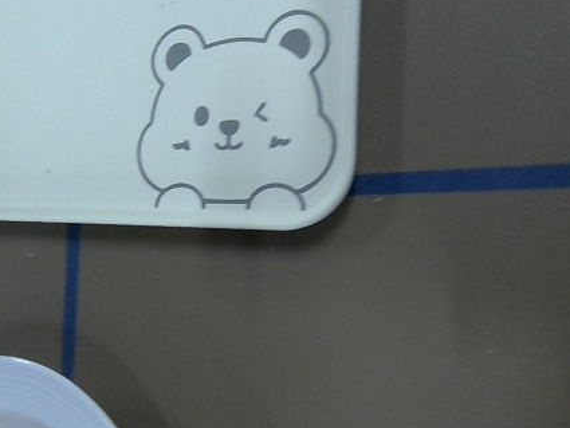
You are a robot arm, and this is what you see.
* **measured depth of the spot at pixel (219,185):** 31.9cm
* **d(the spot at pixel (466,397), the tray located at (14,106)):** 31.5cm
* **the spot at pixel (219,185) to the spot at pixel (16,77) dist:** 17.1cm
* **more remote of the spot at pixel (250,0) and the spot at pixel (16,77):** The spot at pixel (16,77)
